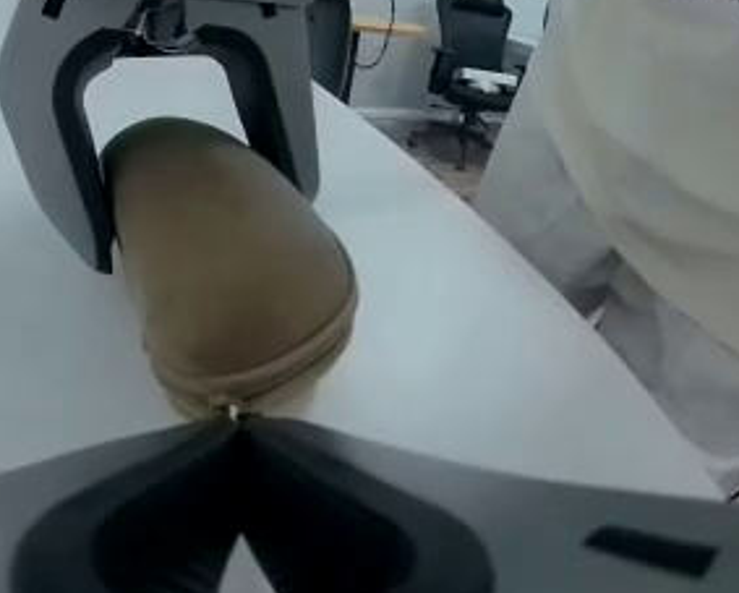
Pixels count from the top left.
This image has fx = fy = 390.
From the look of it, the case at [225, 265] is 10.2 cm from the camera.
The distance separating the case at [225, 265] and point [319, 210] is roughly 14.0 cm.
In the real scene, point [379, 11] and point [189, 338] are separated by 283.4 cm, point to point.
Seen from the camera, of point [453, 218] and point [71, 150] the further one is point [453, 218].
Checking point [207, 113] against point [319, 210], the farther from the camera turns out to be point [207, 113].
The distance from the camera to point [379, 11] is 223.8 cm.
Point [189, 338] has a depth from the camera of 9.5 cm.
